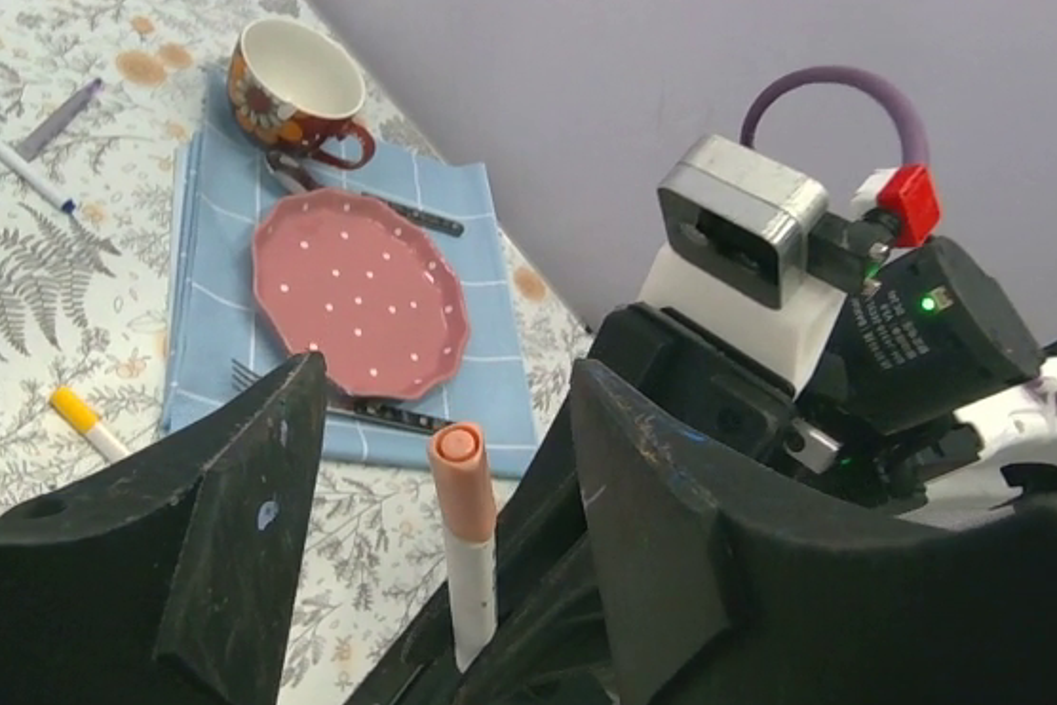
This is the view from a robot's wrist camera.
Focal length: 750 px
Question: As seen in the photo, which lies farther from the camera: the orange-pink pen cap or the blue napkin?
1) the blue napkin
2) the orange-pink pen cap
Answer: 1

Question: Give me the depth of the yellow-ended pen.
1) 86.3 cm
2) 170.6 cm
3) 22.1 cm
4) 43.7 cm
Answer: 4

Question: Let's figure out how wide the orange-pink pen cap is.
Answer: 1.2 cm

